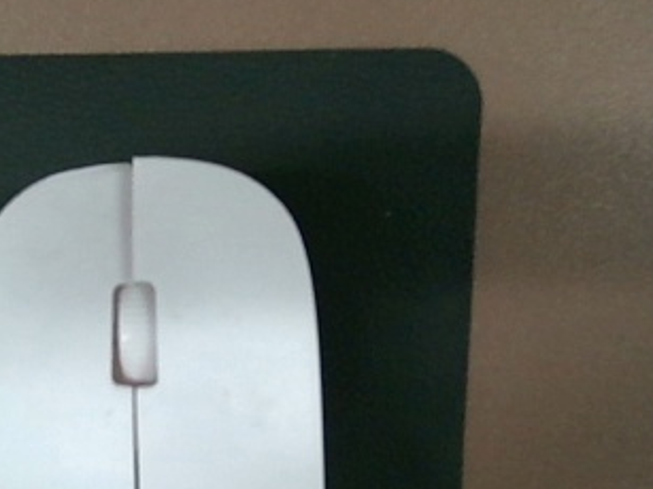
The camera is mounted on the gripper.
Please report the distance between the lens and the white mouse @ (135, 453). Answer: about 4.7 inches
Out of pixel (281, 413) and pixel (498, 217), which one is the farther away? Answer: pixel (498, 217)
Now find how far the white mouse @ (135, 453) is from pixel (345, 77). Answer: about 3.6 inches
What's the as-the-crow-flies distance from pixel (403, 158) to pixel (600, 115)? Answer: about 1.6 inches
